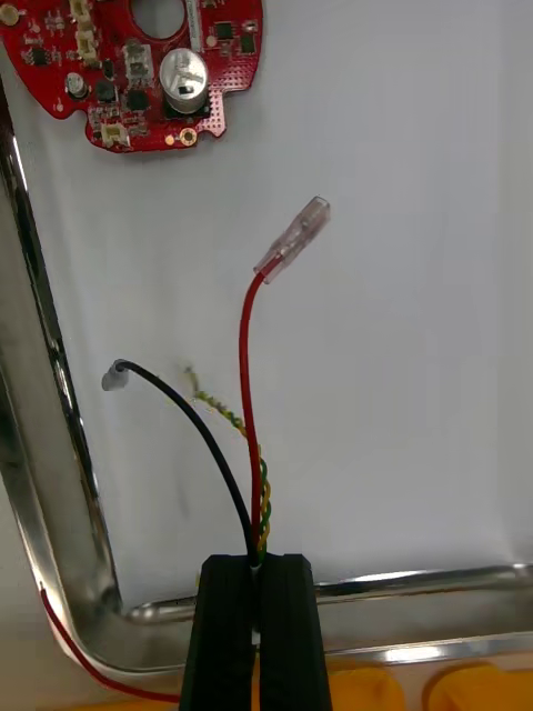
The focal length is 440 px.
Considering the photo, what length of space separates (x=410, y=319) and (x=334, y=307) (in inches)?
1.29

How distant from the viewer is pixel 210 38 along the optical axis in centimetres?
15.6

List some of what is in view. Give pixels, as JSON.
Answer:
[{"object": "red cable", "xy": [245, 367]}, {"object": "black cable", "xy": [185, 410]}]

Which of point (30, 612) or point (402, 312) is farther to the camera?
point (30, 612)

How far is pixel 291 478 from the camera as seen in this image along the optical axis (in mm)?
204

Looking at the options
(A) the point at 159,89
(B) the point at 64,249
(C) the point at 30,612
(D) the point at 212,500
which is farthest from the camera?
(C) the point at 30,612

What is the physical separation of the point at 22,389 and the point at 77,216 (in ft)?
0.240

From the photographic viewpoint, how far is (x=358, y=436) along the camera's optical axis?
0.652ft

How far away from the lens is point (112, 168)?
17.1cm

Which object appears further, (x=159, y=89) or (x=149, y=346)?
(x=149, y=346)

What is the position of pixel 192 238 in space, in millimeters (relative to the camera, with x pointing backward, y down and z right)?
(-178, -47, -26)

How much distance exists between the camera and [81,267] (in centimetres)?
18.2

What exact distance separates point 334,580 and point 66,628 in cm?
12.6

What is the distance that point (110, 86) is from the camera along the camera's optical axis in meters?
0.154

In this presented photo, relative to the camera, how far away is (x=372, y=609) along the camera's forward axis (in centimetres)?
20.9

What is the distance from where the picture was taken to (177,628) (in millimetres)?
214

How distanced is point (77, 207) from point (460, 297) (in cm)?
16.2

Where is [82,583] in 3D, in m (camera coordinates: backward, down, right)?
(-0.195, 0.103, -0.078)
